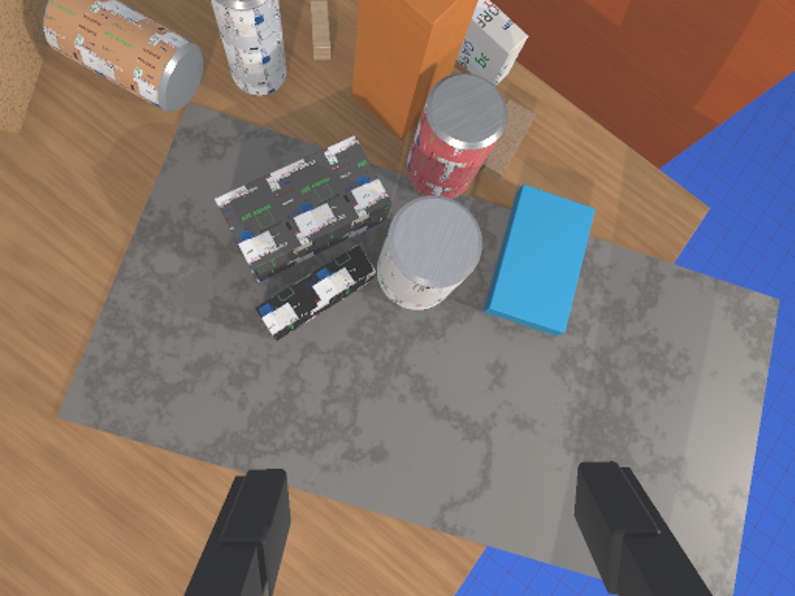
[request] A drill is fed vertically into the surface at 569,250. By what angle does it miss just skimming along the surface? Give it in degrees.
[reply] 90 deg.
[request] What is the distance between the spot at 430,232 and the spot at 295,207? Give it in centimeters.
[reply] 12.7 centimeters.
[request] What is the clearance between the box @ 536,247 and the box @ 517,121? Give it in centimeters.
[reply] 2.1 centimeters.
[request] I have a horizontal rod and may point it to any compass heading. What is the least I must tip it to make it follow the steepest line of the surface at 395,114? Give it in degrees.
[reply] 90 deg.
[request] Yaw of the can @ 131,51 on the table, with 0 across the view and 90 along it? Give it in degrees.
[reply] 28 deg.
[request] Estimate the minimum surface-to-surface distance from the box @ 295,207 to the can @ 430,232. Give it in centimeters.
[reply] 2.0 centimeters.
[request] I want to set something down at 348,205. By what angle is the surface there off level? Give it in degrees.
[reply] 0 deg.
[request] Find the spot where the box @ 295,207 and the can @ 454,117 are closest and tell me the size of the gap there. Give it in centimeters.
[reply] 3.9 centimeters.
